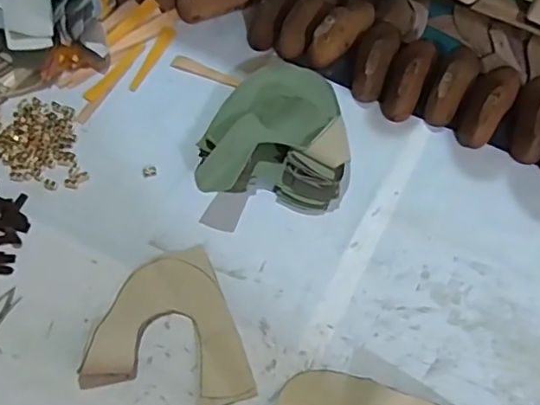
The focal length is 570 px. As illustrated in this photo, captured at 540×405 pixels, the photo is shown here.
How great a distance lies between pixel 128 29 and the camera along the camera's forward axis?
32.34 inches

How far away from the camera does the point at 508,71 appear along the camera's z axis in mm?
769

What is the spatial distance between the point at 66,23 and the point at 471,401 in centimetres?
66.3

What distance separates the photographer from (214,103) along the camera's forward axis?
76.5 cm

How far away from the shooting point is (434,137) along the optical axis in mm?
726

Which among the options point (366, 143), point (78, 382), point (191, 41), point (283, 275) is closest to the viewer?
point (78, 382)

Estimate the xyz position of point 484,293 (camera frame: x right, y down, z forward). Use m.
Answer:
(0.238, 0.102, 0.626)

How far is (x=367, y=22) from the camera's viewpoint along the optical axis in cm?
80.6

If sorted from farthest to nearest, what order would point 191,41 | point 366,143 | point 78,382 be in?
point 191,41, point 366,143, point 78,382

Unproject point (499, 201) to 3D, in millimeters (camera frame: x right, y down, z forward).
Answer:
(275, -1, 678)

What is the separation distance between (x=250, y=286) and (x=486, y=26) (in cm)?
67.9

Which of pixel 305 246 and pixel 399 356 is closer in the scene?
pixel 399 356

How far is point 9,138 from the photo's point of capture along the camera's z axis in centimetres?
74.3

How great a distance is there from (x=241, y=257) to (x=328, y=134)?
17.7 centimetres

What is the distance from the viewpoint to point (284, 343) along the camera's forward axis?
0.604 m

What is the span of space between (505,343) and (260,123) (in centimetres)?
36.5

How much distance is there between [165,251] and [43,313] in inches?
5.76

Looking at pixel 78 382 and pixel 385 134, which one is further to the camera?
pixel 385 134

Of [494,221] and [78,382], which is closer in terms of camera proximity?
[78,382]

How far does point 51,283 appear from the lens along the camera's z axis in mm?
641

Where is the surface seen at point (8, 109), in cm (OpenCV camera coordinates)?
(-34.5, -12.1, 76.6)

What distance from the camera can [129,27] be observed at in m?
0.822

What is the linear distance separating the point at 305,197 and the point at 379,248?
0.104 metres
